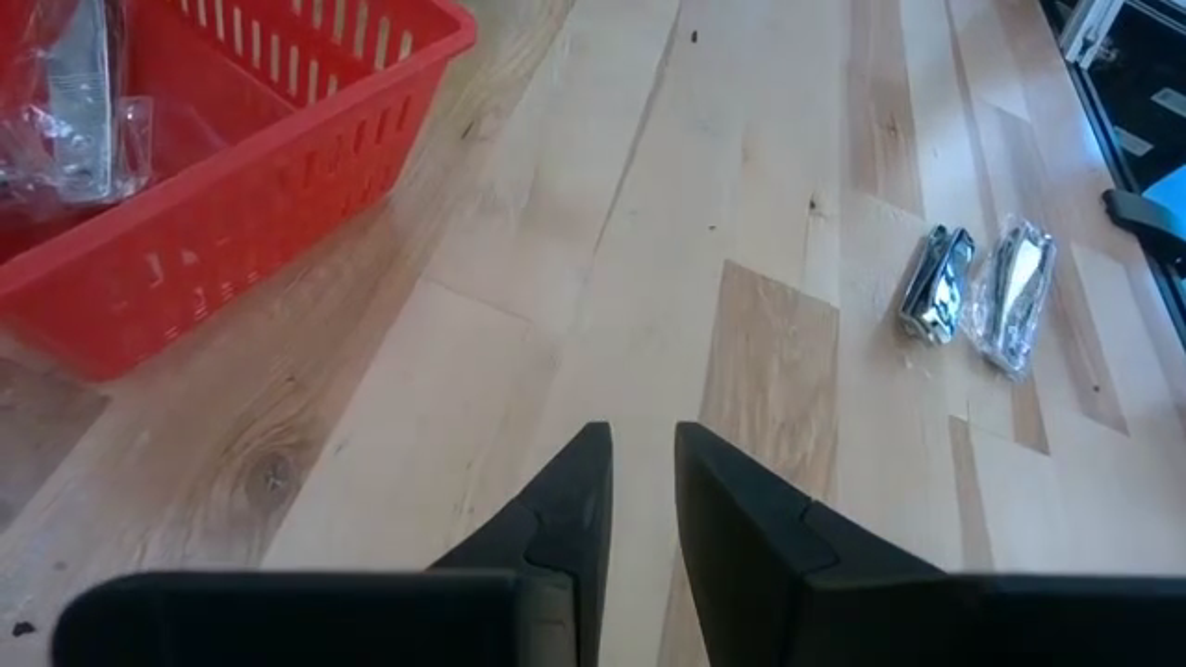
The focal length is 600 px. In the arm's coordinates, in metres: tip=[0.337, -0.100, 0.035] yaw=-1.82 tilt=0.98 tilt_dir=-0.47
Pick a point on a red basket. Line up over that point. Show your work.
Red basket: at (306, 80)
Where the gripper would land: (579, 520)
Gap right in the picture ~ -0.089 m
Gap up in the picture ~ 0.109 m
Picture right, in the arm's axes = (cos(yaw), sin(yaw)) = (cos(-1.82), sin(-1.82)) = (-0.247, -0.969)
Picture up, in the arm's axes = (-sin(yaw), cos(yaw)) = (0.969, -0.247)
Move = gap right * picture right + gap up * picture up = -0.089 * (-0.247, -0.969) + 0.109 * (0.969, -0.247) = (0.128, 0.059) m
New position = tip + move = (0.337, -0.100) + (0.128, 0.059) = (0.465, -0.041) m
Length of the move = sqrt(0.128**2 + 0.059**2) = 0.141 m
Already lined up (within 0.02 m)? 0.141 >= 0.02, so no
